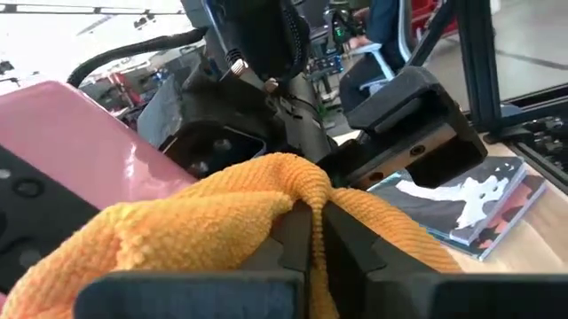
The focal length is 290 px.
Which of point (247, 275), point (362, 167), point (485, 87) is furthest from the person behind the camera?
point (485, 87)

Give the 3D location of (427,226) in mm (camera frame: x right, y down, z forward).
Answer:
(176, 81, 355)

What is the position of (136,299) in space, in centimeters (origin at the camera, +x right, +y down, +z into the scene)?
(-1.8, 1.7, 3.5)

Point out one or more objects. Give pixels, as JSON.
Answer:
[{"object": "pink-backed phone", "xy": [81, 151]}]

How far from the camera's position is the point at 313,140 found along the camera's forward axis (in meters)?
0.155

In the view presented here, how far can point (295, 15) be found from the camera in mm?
141

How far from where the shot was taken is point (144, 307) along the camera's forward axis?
0.117 feet

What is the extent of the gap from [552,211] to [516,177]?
2.34 inches

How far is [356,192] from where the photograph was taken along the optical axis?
0.342 ft

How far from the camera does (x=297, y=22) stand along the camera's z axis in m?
0.143

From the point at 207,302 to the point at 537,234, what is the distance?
0.369 m

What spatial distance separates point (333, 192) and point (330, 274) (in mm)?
30

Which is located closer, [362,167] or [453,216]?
[362,167]

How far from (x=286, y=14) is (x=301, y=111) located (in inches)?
1.97

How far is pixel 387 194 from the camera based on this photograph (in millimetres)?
436

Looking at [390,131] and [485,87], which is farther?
[485,87]

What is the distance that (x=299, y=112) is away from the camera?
0.162 m

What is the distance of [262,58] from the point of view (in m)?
0.148
